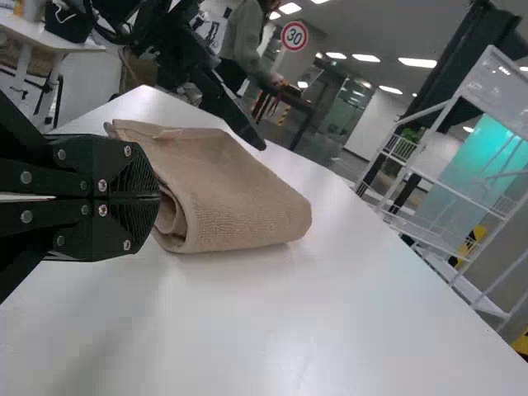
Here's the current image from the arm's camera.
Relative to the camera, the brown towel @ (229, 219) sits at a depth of 27.8 centimetres.
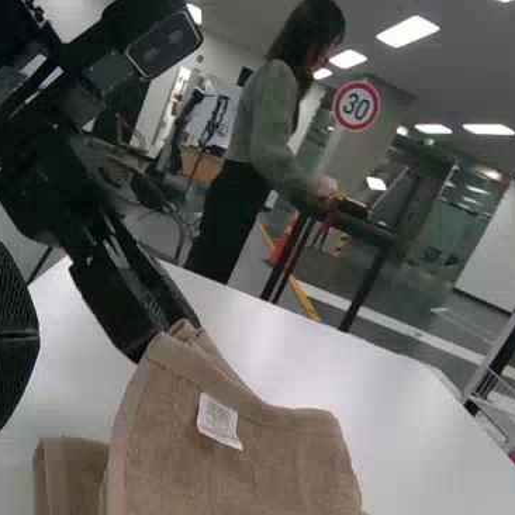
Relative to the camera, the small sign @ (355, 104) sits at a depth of 505.1 centimetres.
